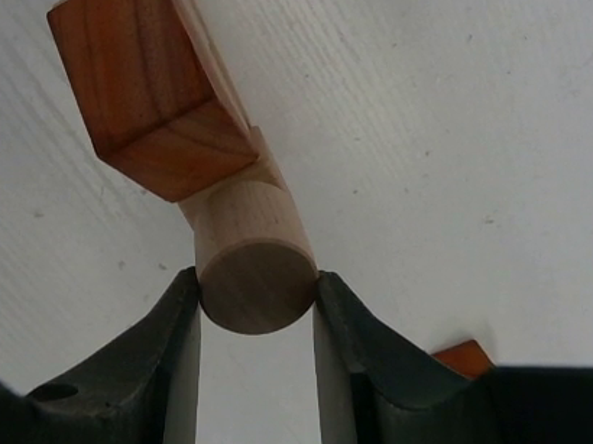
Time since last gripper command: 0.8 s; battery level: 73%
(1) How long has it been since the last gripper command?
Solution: It has been 0.8 s since the last gripper command.
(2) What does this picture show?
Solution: A dark gripper has its two fingers around a pale wooden cylinder, with a reddish-brown wooden block beside it and part of another reddish piece at the lower right.
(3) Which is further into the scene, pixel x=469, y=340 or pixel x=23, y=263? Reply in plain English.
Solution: The more distant is pixel x=469, y=340.
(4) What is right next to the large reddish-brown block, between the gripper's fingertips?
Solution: A pale wooden cylinder
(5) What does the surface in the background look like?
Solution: Whitish, with faint streaks and specks
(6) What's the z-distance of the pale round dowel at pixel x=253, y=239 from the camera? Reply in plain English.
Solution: I'd estimate 5.1 inches.
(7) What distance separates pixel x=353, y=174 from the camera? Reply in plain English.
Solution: I'd estimate 8.4 inches.
